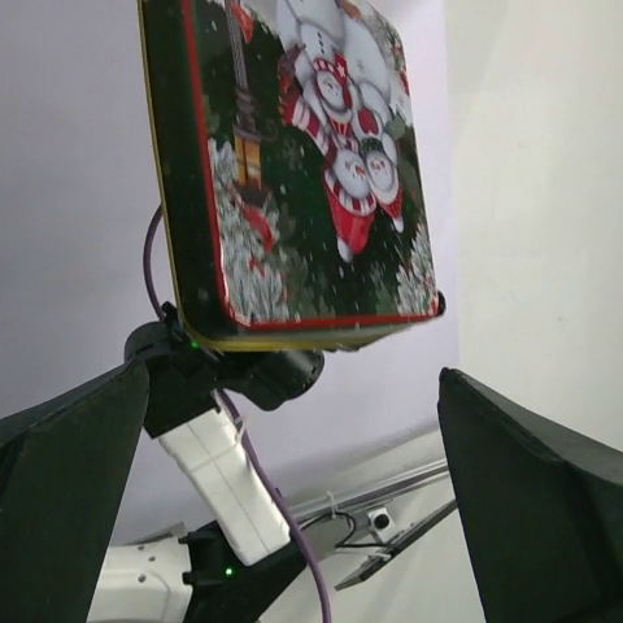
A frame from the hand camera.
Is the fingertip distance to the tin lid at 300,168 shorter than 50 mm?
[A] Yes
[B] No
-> [B] No
